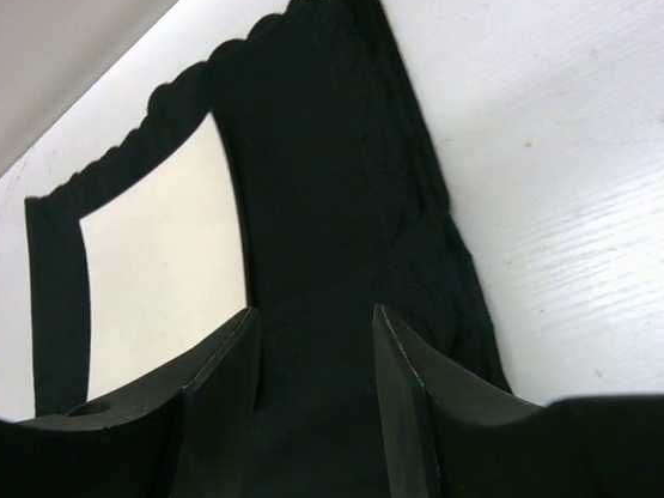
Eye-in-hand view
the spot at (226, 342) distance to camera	0.110 m.
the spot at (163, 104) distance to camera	0.405 m.
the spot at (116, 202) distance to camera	0.443 m.
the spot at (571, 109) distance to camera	0.239 m.
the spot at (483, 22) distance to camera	0.278 m.
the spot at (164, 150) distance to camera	0.407 m.
